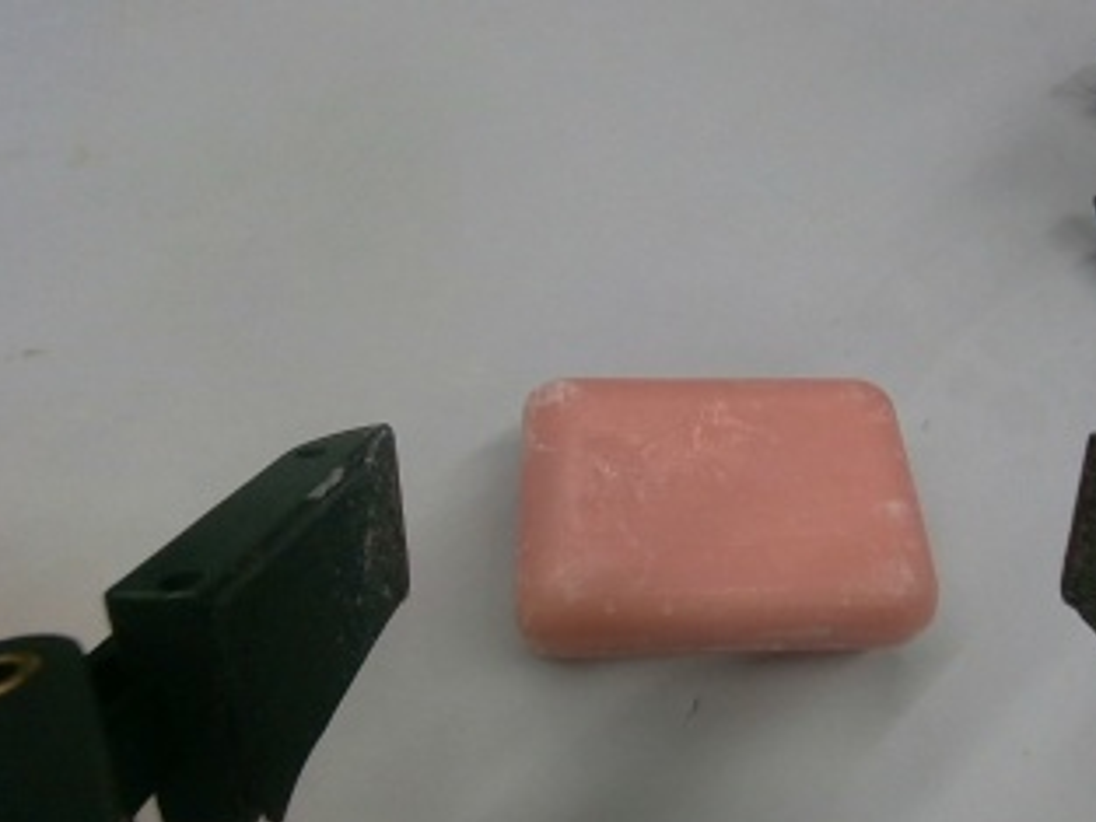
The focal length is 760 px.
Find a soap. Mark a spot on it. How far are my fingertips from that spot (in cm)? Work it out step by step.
Where the fingertips would meet: pixel (723, 470), depth ≈ 11.4 cm
Soap: pixel (723, 533), depth ≈ 13.6 cm
Ahead = object depth - fingertip depth = 13.6 - 11.4 = 2.2 cm
Right of the fingertips ≈ 0.2 cm
Down from the fingertips ≈ 1.3 cm
Straight-line distance = √(ahead² + right² + down²) = √(2.2² + 0.2² + 1.3²) = 2.6 cm
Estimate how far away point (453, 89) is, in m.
0.24
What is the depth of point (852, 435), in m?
0.15
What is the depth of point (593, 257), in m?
0.21
